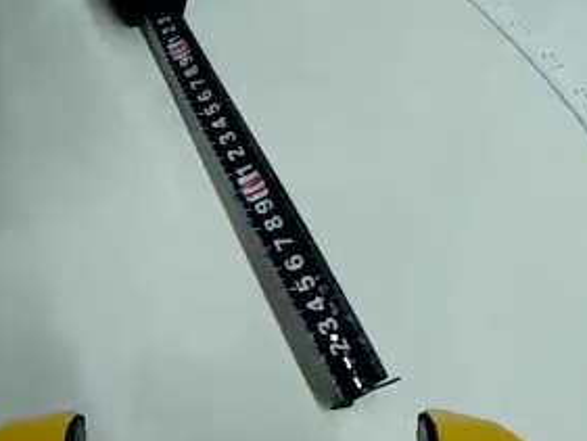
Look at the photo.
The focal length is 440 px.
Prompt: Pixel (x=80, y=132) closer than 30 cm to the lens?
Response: yes

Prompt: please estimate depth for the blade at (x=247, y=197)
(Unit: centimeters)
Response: approximately 19.7 cm

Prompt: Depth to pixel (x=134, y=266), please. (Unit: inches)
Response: approximately 7.2 in

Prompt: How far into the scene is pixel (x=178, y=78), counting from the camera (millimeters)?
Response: approximately 226 mm

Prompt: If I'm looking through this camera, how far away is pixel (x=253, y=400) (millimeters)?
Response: approximately 168 mm

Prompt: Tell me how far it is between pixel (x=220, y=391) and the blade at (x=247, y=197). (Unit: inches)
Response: approximately 3.4 in

